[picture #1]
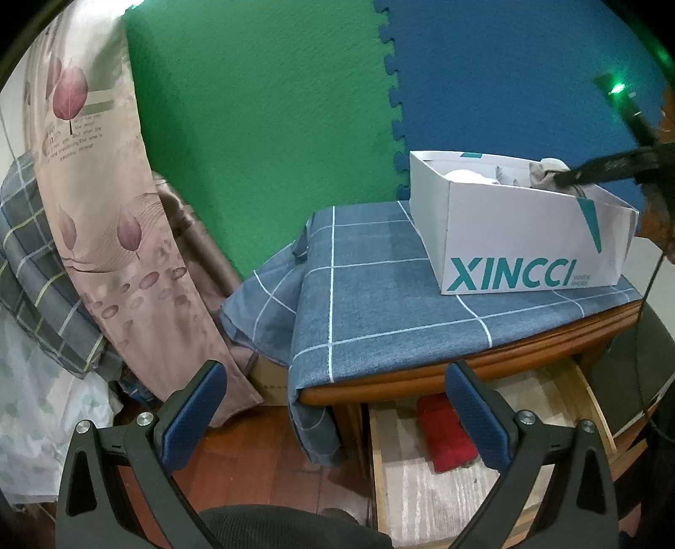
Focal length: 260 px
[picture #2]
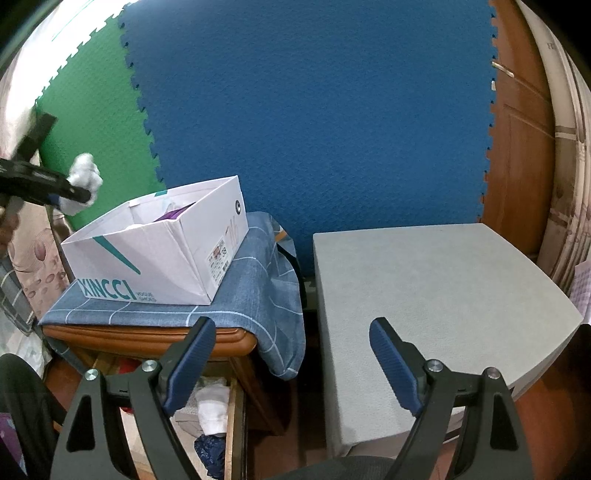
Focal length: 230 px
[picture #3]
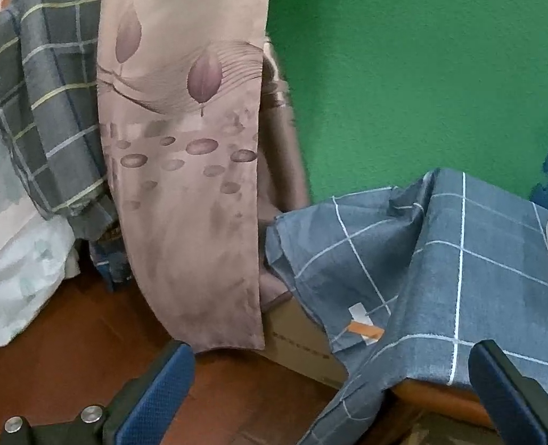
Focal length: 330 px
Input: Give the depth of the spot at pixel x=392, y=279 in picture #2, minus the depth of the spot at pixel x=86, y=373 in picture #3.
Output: -0.309 metres
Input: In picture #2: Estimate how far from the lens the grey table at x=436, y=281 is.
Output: Approx. 0.295 metres
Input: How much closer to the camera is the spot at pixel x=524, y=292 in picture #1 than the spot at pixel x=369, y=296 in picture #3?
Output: 0.265 metres
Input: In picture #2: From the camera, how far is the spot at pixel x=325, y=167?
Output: Approx. 0.524 metres
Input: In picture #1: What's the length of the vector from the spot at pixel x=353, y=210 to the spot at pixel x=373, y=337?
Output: Approx. 0.316 metres
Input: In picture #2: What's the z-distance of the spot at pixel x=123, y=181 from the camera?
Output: Approx. 0.543 metres
